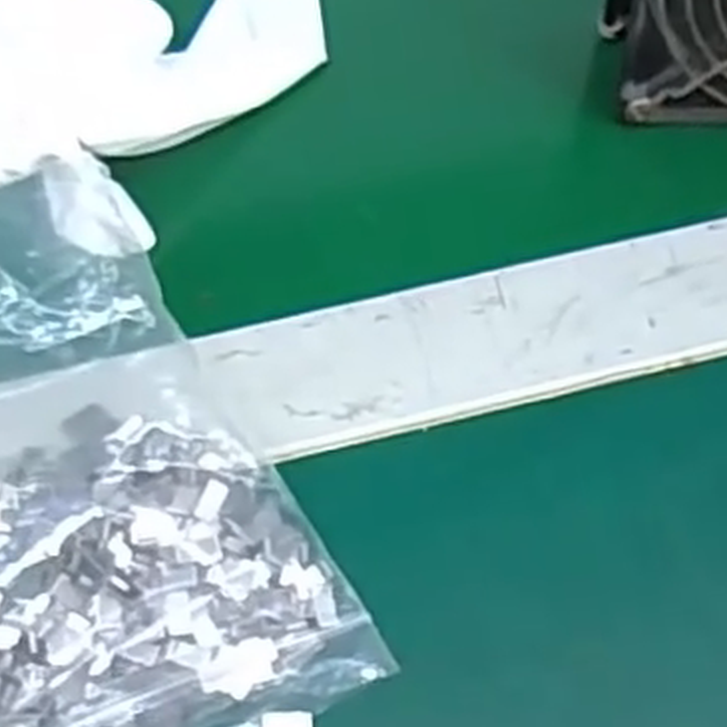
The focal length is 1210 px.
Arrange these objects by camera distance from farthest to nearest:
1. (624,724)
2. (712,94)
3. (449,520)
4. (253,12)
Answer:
(253,12) > (712,94) > (449,520) > (624,724)

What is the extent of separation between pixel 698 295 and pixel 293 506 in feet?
0.396

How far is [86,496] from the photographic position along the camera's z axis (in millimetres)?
279

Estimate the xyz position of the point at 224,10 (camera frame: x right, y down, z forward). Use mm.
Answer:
(-43, -107, 386)

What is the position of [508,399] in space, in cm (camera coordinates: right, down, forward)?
(3.6, 0.9, 30.2)

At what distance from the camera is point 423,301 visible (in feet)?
1.043

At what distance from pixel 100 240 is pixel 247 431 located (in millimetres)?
58

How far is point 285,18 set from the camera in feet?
1.278

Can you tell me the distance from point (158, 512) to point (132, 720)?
0.048m

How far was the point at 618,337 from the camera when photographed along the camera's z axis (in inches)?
12.23

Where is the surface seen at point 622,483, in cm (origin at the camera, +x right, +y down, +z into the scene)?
(6.2, 2.9, 28.8)

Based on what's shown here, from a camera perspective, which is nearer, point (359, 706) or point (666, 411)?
point (359, 706)

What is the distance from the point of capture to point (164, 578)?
0.269 metres

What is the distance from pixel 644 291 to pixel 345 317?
78mm

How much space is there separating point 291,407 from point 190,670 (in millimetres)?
72

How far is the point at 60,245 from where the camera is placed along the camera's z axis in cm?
28.7

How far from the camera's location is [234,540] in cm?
27.5

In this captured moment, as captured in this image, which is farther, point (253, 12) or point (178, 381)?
point (253, 12)

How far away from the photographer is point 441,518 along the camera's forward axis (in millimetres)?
284

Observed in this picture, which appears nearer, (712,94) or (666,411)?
(666,411)

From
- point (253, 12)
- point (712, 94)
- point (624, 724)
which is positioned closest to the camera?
point (624, 724)

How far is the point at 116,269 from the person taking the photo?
29.3 cm

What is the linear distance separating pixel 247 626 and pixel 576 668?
2.90 inches
